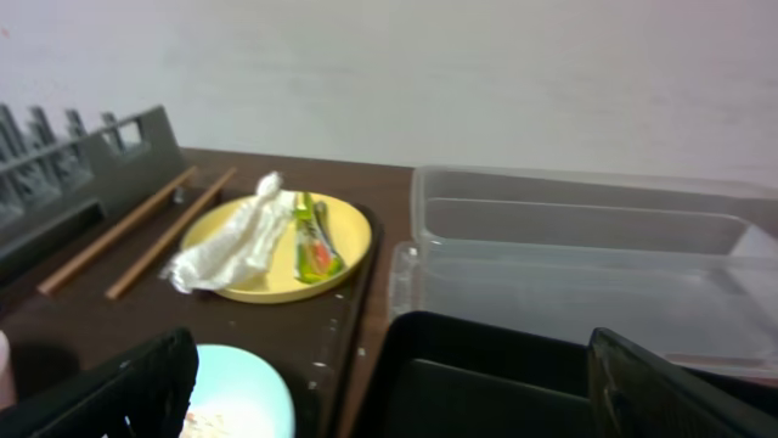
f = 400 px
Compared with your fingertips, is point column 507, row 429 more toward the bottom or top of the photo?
bottom

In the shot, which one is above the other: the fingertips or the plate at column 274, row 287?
the plate at column 274, row 287

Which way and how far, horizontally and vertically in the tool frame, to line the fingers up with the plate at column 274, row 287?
10.3 cm to the left, 13.6 cm down

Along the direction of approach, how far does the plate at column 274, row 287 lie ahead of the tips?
22.8 cm

